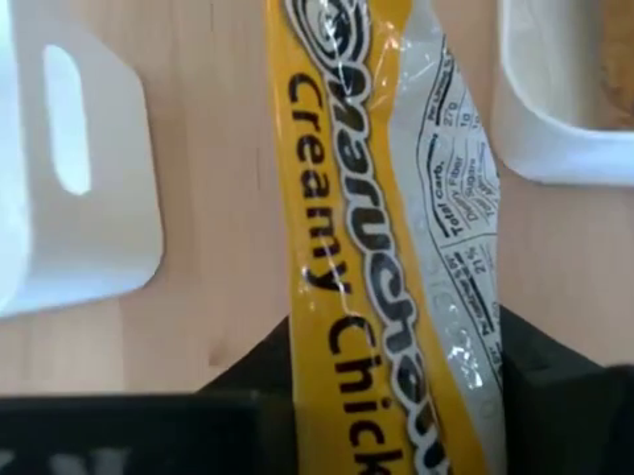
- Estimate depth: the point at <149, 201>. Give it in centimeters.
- ~21 cm
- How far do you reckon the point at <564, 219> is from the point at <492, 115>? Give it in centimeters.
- ~5 cm
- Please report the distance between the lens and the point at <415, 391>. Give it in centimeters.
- ~6 cm
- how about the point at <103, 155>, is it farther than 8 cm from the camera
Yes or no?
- Yes
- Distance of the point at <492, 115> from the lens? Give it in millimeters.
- ~182 mm
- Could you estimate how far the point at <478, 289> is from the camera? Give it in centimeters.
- ~7 cm
